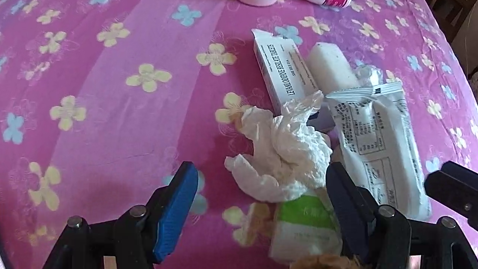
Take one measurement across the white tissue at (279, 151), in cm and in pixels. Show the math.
Physical size ≈ 7.4 cm
Edges: (225, 164), (325, 140)
Apparent size = √((325 - 225)² + (164 - 140)²) = 103 px
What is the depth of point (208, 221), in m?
0.150
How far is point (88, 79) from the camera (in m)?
0.182
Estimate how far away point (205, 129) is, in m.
0.188
